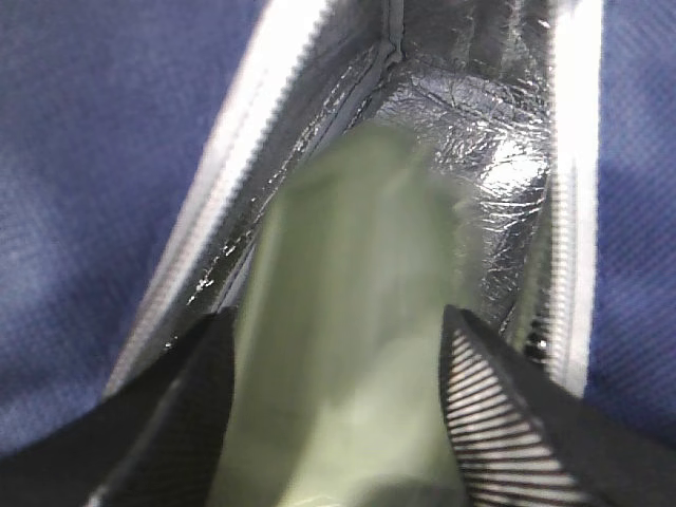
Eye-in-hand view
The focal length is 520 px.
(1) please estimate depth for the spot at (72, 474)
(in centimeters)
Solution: 6.1 centimeters
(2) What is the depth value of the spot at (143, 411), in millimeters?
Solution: 77 millimeters
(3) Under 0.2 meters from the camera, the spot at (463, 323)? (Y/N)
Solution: Y
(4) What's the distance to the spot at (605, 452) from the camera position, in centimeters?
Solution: 6.7 centimeters
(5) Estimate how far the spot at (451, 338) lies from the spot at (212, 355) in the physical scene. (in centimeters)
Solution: 4.6 centimeters
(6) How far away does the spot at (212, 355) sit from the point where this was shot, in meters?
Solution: 0.095 meters
